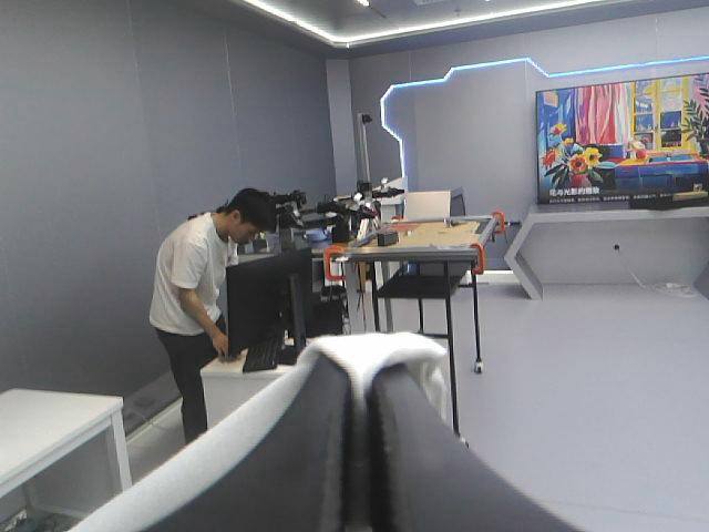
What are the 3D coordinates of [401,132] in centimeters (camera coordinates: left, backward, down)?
(-43.4, -499.6, -98.6)

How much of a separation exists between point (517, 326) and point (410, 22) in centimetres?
254.2

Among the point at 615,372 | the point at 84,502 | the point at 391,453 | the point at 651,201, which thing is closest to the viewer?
the point at 391,453

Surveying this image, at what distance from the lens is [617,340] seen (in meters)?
3.54

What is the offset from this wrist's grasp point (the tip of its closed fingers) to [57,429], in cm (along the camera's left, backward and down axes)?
(92.8, -160.2, 55.8)

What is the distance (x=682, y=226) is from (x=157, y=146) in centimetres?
386.9

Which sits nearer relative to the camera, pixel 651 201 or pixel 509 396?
pixel 509 396

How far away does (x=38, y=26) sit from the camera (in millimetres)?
2510

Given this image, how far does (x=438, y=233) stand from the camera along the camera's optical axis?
2.73 meters

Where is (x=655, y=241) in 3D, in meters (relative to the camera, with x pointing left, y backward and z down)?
(-2.379, -4.361, 0.005)

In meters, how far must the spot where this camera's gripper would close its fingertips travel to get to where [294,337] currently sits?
2.31

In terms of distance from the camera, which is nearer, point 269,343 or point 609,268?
point 269,343

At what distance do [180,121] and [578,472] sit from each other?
9.305ft

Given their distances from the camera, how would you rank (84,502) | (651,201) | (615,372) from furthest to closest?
1. (651,201)
2. (615,372)
3. (84,502)

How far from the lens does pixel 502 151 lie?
4734 mm

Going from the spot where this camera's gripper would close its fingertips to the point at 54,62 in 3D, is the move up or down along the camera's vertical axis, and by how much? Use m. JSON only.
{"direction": "up", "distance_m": 0.864}

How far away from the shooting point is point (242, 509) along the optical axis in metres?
0.06

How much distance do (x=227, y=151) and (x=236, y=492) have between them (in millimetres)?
3896

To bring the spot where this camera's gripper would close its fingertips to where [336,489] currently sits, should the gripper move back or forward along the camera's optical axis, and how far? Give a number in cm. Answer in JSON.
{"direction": "back", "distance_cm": 5.4}

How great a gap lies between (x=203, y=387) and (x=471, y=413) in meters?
1.35

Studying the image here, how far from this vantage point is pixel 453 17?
4.38 metres

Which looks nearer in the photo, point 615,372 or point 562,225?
point 615,372

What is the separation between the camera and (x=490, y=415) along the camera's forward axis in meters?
2.80

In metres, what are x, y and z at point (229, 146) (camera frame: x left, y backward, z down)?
(0.869, -3.836, -0.655)

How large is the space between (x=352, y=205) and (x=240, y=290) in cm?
82.7

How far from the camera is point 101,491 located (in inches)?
84.15

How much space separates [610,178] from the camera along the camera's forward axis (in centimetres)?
450.0
